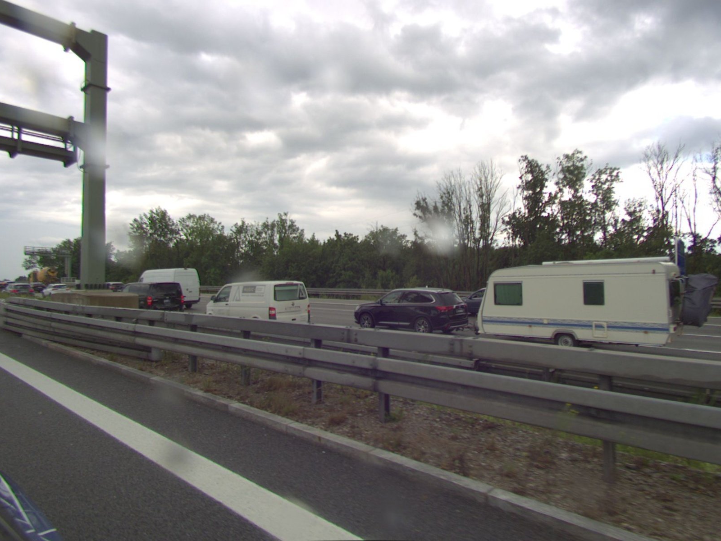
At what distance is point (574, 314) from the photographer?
39.6 ft

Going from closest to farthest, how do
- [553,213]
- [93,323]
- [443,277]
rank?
1. [93,323]
2. [553,213]
3. [443,277]

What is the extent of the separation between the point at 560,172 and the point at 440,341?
58.0 metres

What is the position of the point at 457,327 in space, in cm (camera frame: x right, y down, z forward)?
(319, 182, 1470)

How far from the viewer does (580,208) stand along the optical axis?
53.9m

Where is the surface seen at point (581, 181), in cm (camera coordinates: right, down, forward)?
(3047, -1188, 6151)

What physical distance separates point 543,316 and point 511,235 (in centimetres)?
5736

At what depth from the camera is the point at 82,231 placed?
15.2 meters

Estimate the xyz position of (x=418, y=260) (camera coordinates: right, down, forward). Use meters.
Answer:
(9.82, -1.62, 75.27)

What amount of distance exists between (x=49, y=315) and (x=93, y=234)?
592cm

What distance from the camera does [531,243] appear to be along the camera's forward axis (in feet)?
208

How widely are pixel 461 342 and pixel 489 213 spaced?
2069 inches

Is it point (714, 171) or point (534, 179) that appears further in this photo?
point (534, 179)

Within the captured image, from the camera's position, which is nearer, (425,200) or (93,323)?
(93,323)

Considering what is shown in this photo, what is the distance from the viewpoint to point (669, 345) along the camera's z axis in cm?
1061

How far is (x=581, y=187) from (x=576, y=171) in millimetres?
2297

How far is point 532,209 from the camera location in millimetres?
63602

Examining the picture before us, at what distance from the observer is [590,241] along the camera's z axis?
6017 centimetres

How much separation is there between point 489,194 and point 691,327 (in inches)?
2216

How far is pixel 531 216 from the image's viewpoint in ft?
210

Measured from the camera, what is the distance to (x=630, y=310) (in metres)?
11.2

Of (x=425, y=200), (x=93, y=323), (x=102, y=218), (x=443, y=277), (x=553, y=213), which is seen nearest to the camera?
(x=93, y=323)

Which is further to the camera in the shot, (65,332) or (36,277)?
(36,277)
